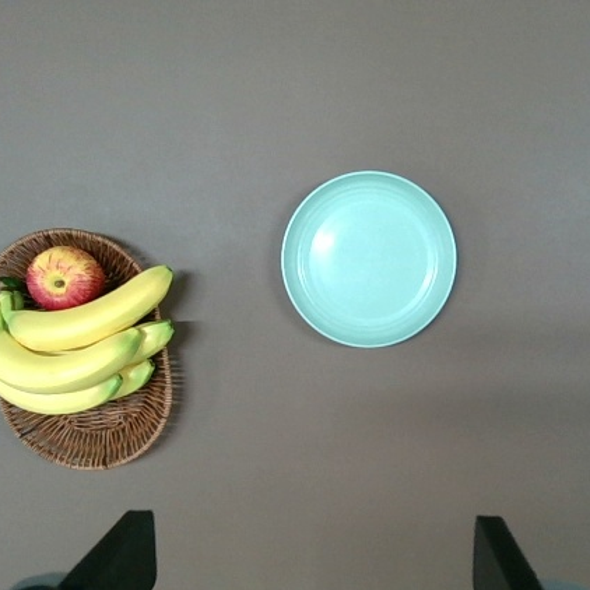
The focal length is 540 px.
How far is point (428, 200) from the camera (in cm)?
60.9
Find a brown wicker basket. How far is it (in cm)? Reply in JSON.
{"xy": [98, 439], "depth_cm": 65.4}
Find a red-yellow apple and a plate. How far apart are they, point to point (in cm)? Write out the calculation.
Red-yellow apple: at (63, 278), depth ≈ 56.8 cm
Plate: at (368, 259), depth ≈ 63.5 cm
Offset in the image plane ≈ 32.5 cm
Depth offset = 63.5 − 56.8 = 6.7 cm
Distance = √(offset in the image plane² + depth offset²) = √(32.5² + 6.7²) = 33.2 cm
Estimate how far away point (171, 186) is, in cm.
62.4
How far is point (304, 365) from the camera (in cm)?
65.6
